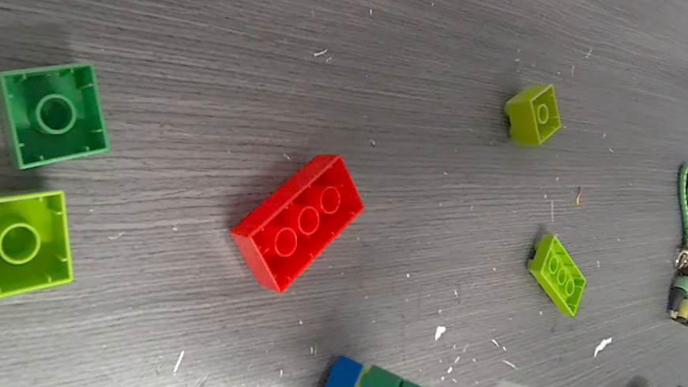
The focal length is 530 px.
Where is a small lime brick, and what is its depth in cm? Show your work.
Position in the image: (533, 114)
Endpoints: (526, 88), (538, 144)
Size in pixels = √((538 − 526)² + (144 − 88)²) = 57 px
Real size ≈ 3.8 cm
Distance from the camera = focal length × real size ÷ size in pixels = 530 × 3.8 ÷ 57 = 35.3 cm
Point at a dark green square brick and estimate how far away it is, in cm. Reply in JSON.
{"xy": [53, 114], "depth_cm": 19.2}
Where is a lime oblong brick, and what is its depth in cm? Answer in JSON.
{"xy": [557, 272], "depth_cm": 40.8}
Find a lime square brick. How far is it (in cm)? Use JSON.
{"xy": [16, 245], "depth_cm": 18.5}
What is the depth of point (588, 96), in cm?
45.4
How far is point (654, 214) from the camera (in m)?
0.537
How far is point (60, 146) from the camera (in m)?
0.193
